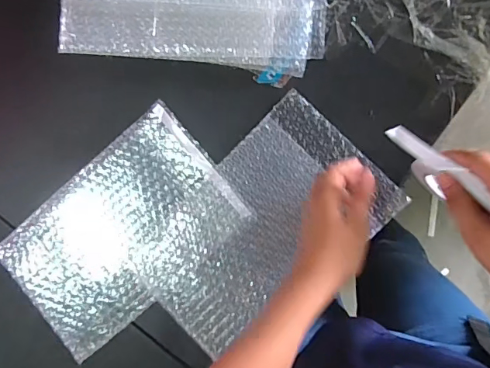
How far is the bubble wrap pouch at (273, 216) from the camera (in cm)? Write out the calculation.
Opposite edges: (174, 319), (353, 143)
Physical size ≈ 29.8 cm
Size in pixels = √((353 − 174)² + (319 − 143)²) = 251 px
Focal length ≈ 440 px
Distance = focal length × physical size / size in pixels = 440 × 29.8 / 251 = 52.2 cm
